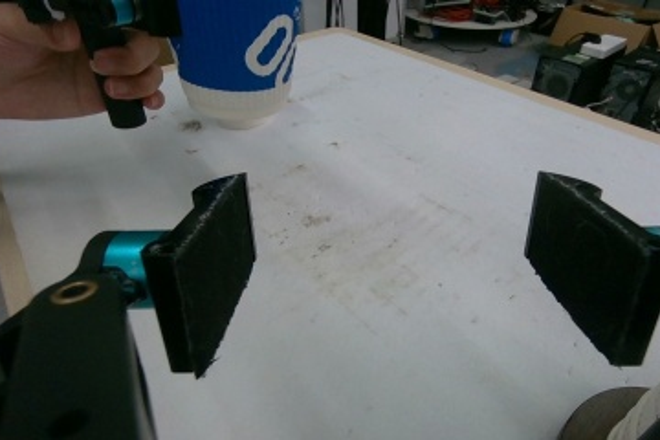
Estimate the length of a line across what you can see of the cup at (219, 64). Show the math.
True span: about 5.7 cm
Endpoints: (176, 64), (292, 64)
Span in the image = 292 - 176 = 116 px
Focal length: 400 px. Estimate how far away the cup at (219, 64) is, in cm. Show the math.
Depth = focal length * true span / span in the image = 400 * 5.7 / 116 = 19.7 cm
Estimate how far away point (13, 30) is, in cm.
21.9
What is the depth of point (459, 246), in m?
0.281
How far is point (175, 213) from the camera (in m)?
0.309
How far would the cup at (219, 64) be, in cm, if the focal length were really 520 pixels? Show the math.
Depth = focal length * true span / span in the image = 520 * 5.7 / 116 = 25.6 cm
